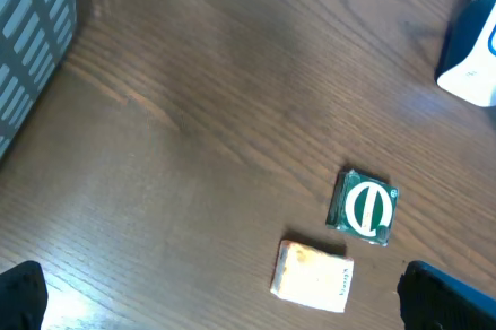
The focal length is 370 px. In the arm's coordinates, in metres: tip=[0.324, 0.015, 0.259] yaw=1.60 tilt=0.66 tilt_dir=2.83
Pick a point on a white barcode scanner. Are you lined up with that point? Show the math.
White barcode scanner: at (494, 57)
Going straight down, the gripper lands at: (149, 232)
Error right in the picture ≈ 0.360 m
Error up in the picture ≈ 0.189 m
Picture right, in the arm's axes = (cos(yaw), sin(yaw)) = (cos(1.60), sin(1.60)) = (-0.029, 1.000)
Picture up, in the arm's axes = (-sin(yaw), cos(yaw)) = (-1.000, -0.029)
Move = error right · picture right + error up · picture up = 0.360 · (-0.029, 1.000) + 0.189 · (-1.000, -0.029) = (-0.199, 0.355) m
New position = tip + move = (0.324, 0.015) + (-0.199, 0.355) = (0.125, 0.370) m
Length of the move = √((-0.199)² + 0.355²) = 0.407 m
Lined up (within 0.02 m)? 0.407 ≥ 0.02, so no
